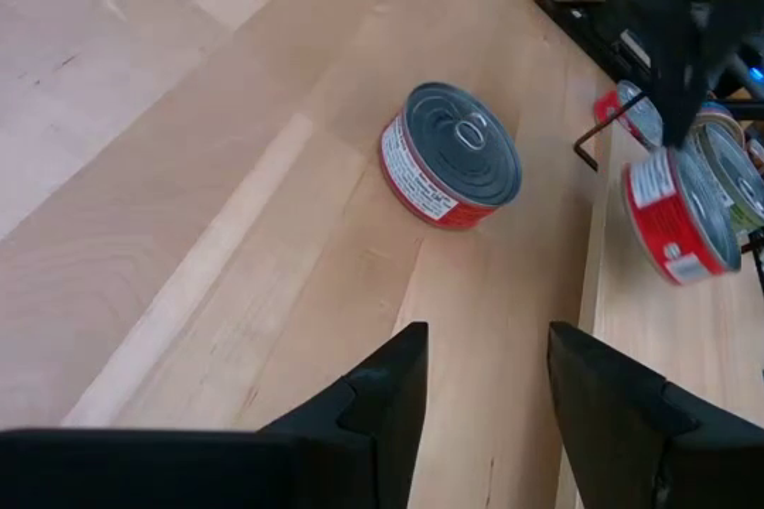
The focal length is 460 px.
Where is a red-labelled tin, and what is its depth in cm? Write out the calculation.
Position in the image: (452, 170)
Opposite edges: (400, 112), (497, 209)
Apparent size = √((497 - 400)² + (209 - 112)²) = 137 px
Actual size ≈ 7.6 cm
Depth = focal length · actual size / apparent size = 460 · 7.6 / 137 = 25.5 cm
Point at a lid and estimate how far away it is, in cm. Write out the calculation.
Position in the image: (461, 139)
Opposite edges: (412, 92), (514, 194)
Apparent size = √((514 - 412)² + (194 - 92)²) = 144 px
Actual size ≈ 8.4 cm
Depth = focal length · actual size / apparent size = 460 · 8.4 / 144 = 26.8 cm
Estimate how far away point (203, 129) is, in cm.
21.0
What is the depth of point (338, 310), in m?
0.213
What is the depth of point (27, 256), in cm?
15.3
